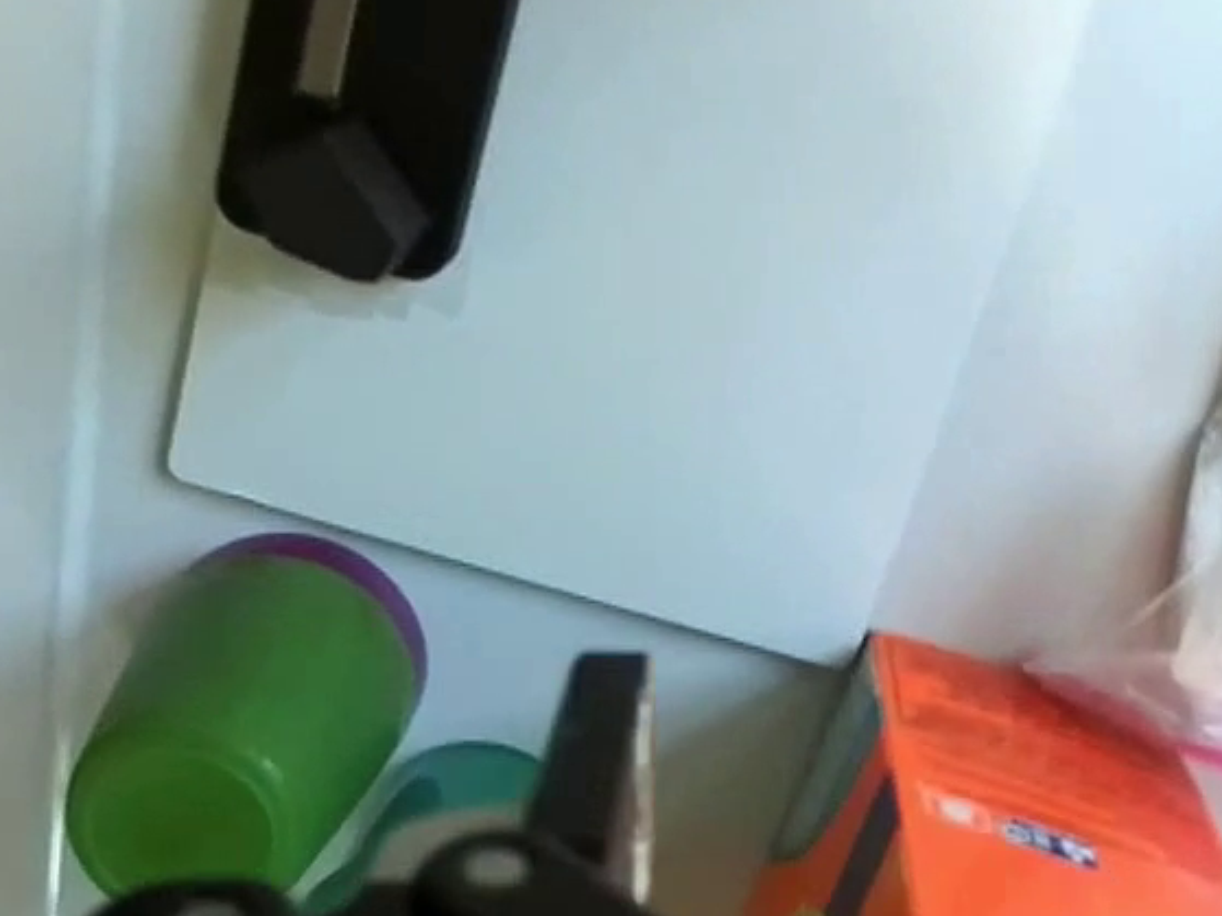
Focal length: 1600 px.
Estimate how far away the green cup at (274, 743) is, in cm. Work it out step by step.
Physical span: about 6.6 cm
Opposite edges: (126, 668), (365, 790)
Span in the image = sqrt((365 - 126)^2 + (790 - 668)^2) = 268 px
Depth = focal length * physical span / span in the image = 1600 * 6.6 / 268 = 39.4 cm
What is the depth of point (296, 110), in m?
0.396
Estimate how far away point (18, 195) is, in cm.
42.0
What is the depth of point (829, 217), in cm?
42.3
